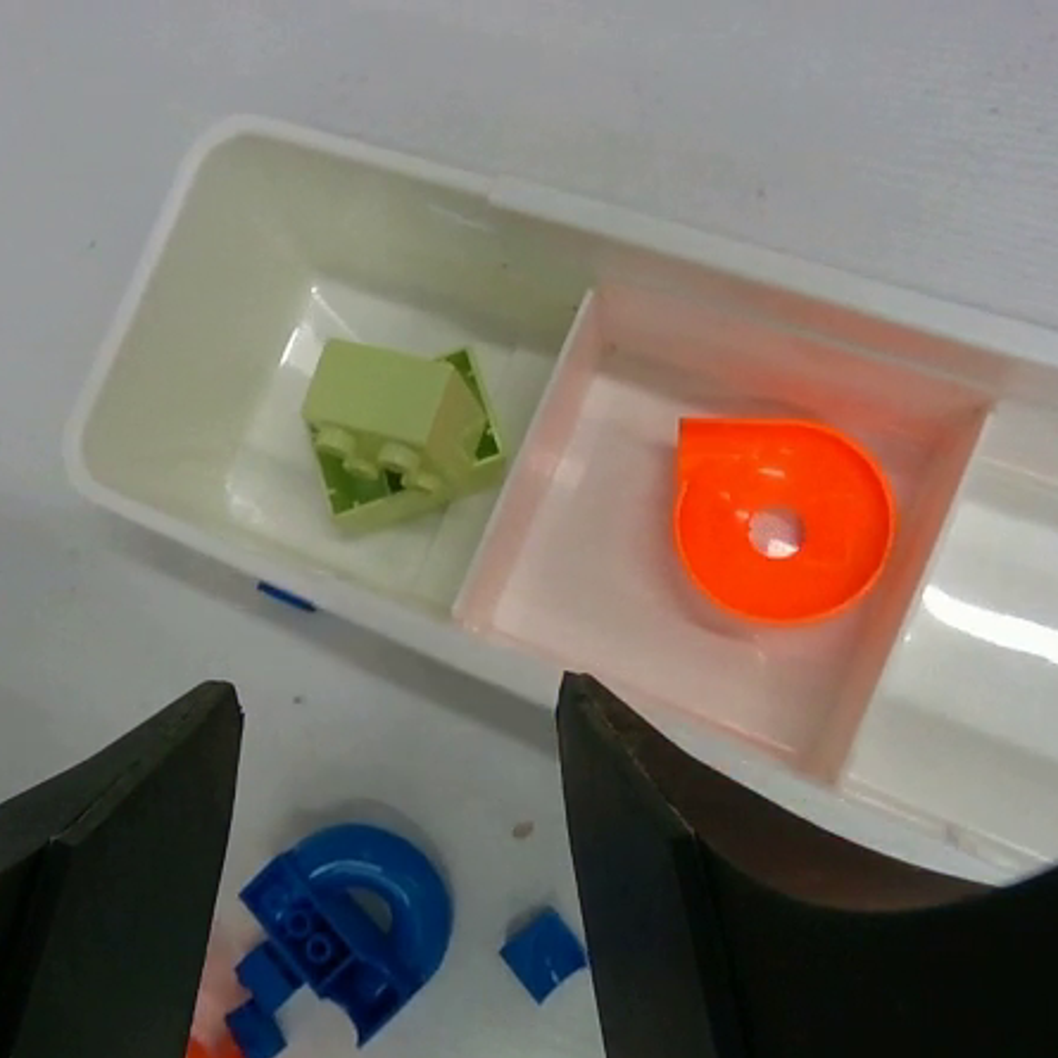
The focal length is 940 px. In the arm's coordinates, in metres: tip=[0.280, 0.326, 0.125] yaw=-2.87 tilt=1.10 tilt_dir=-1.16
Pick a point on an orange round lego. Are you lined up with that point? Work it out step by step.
Orange round lego: at (788, 505)
Where the gripper would land if lowered vertically: (515, 727)
Gap right in the image ≈ 0.069 m
Gap up in the image ≈ 0.046 m
Image right, in the arm's axes = (cos(yaw), sin(yaw)) = (cos(-2.87), sin(-2.87)) = (-0.963, -0.268)
Image up, in the arm's axes = (-sin(yaw), cos(yaw)) = (0.268, -0.963)
Move = gap right * image right + gap up * image up = 0.069 * (-0.963, -0.268) + 0.046 * (0.268, -0.963) = (-0.054, -0.063) m
Goal = tip + move = (0.280, 0.326) + (-0.054, -0.063) = (0.226, 0.263) m
Distance to move = sqrt((-0.054)^2 + (-0.063)^2) = 0.083 m
Lined up (within 0.02 m)? 0.083 >= 0.02, so no
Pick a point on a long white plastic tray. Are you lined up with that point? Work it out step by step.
Long white plastic tray: at (992, 702)
Where the gripper would land if lowered vertically: (515, 727)
Gap right in the image ≈ 0.112 m
Gap up in the image ≈ 0.002 m
Image right, in the arm's axes = (cos(yaw), sin(yaw)) = (cos(-2.87), sin(-2.87)) = (-0.963, -0.268)
Image up, in the arm's axes = (-sin(yaw), cos(yaw)) = (0.268, -0.963)
Move = gap right * image right + gap up * image up = 0.112 * (-0.963, -0.268) + 0.002 * (0.268, -0.963) = (-0.107, -0.032) m
Goal = tip + move = (0.280, 0.326) + (-0.107, -0.032) = (0.173, 0.294) m
Distance to move = sqrt((-0.107)^2 + (-0.032)^2) = 0.112 m
Lined up (within 0.02 m)? 0.112 >= 0.02, so no
